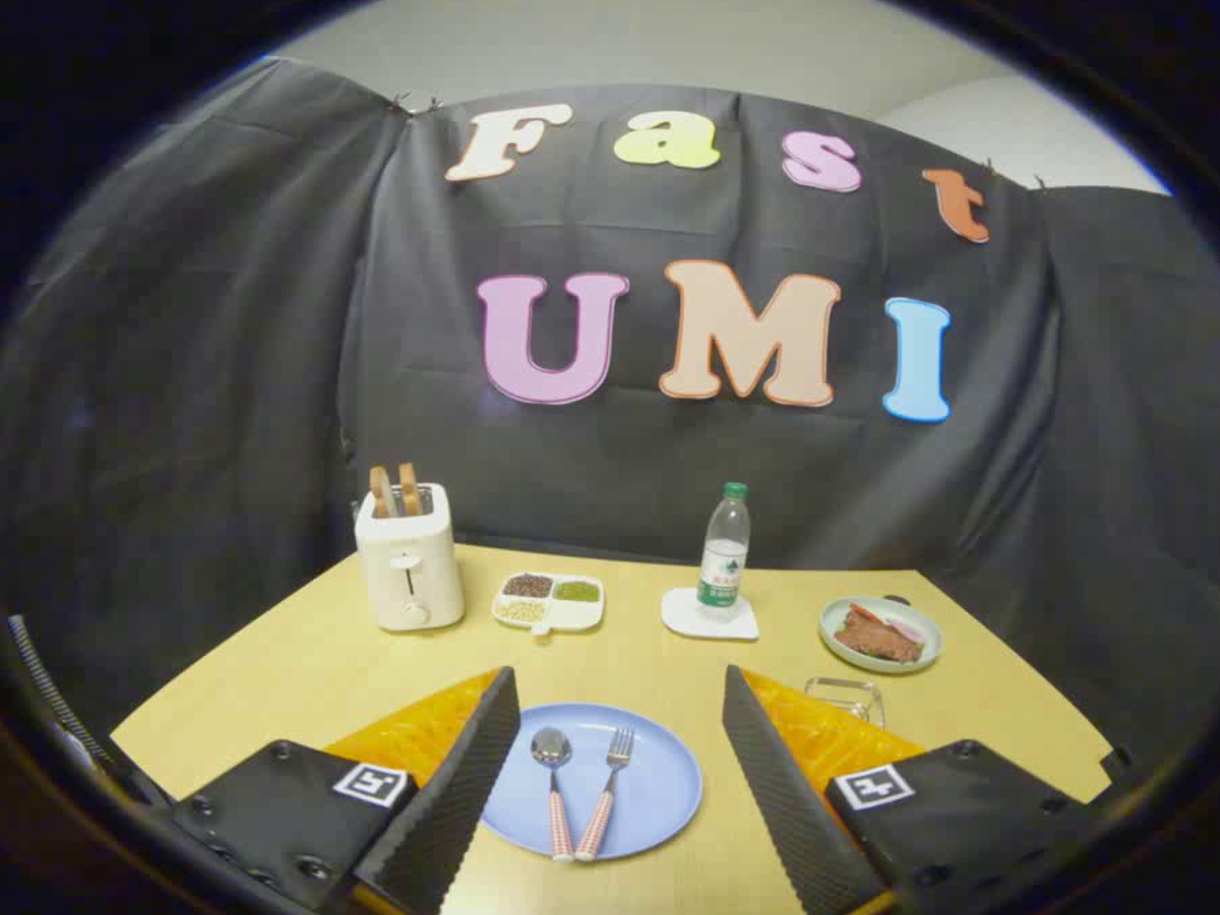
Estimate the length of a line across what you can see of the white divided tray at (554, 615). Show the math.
Physical span ≈ 16.0 cm
Edges: (492, 603), (604, 603)
Span in pixels = 604 − 492 = 112 px
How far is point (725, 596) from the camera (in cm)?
61.8
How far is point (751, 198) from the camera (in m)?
0.722
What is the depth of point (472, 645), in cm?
50.9
